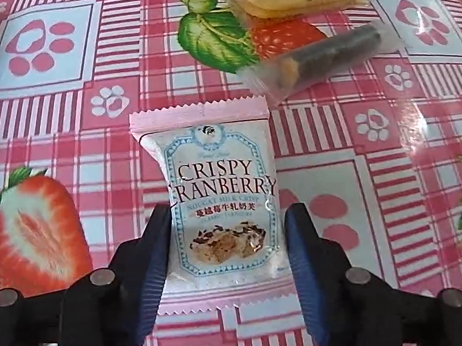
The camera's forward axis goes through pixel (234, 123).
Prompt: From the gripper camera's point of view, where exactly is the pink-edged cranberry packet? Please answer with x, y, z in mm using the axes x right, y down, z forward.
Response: (-4, 24, 113)

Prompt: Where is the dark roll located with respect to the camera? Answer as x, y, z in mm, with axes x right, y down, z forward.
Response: (42, -32, 157)

